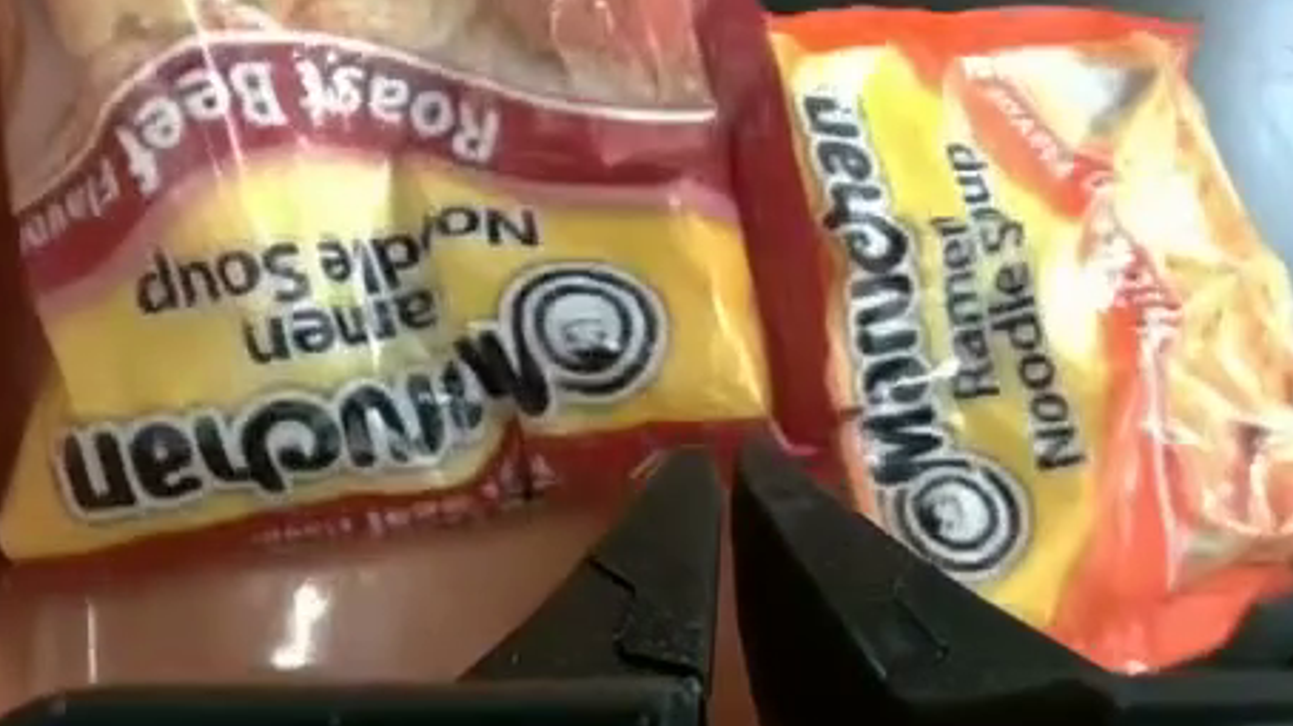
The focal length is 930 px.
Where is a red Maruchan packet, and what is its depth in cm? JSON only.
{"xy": [377, 103], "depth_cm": 12.9}
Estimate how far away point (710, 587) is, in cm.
7.3
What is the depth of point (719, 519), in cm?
8.6
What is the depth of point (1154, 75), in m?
0.199
